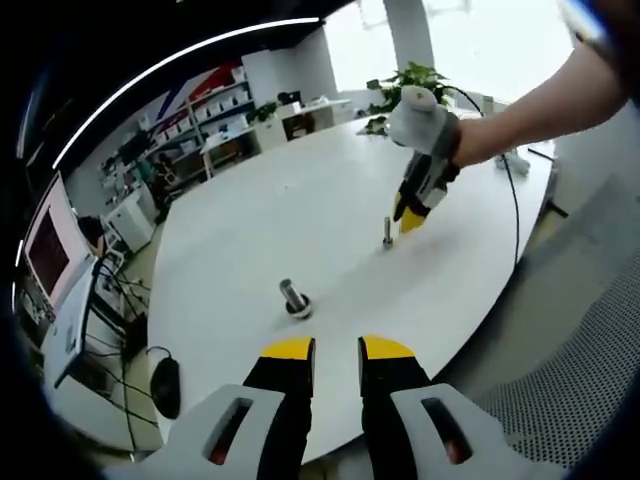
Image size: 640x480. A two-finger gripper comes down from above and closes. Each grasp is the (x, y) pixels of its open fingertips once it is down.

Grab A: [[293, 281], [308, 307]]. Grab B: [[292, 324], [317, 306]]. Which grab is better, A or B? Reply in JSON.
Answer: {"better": "A", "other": "misses"}

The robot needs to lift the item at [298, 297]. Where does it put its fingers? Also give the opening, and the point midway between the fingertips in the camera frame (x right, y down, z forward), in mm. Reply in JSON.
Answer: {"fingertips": [[281, 306], [306, 290]], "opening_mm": 40, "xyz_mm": [-53, 74, 273]}

